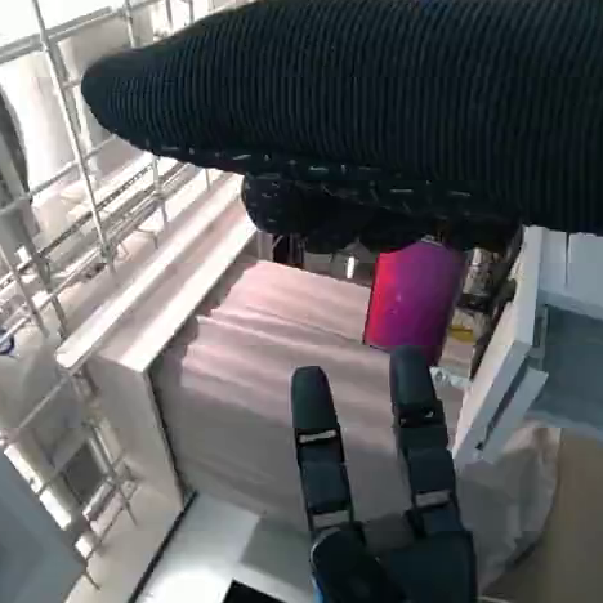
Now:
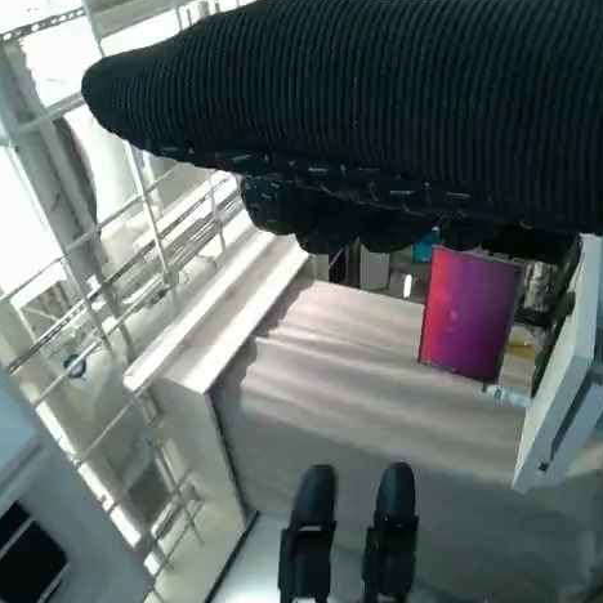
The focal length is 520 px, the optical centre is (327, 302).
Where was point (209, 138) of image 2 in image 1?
on the gripper
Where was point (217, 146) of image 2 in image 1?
on the gripper
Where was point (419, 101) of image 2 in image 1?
on the gripper
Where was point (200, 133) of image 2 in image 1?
on the gripper
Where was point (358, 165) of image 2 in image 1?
on the gripper
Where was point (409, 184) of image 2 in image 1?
on the gripper
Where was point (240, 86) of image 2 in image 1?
on the gripper
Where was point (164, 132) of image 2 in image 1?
on the gripper
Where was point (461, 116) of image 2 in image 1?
on the gripper
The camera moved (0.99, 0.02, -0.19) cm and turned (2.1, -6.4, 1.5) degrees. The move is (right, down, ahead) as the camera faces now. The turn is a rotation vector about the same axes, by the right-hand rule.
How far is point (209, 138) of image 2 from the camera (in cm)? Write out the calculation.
In image 1: it moves with the camera, so can't triangulate
Estimated depth ≈ 7.8 cm
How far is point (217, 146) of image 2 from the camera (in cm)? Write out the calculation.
In image 1: it moves with the camera, so can't triangulate
Estimated depth ≈ 7.9 cm
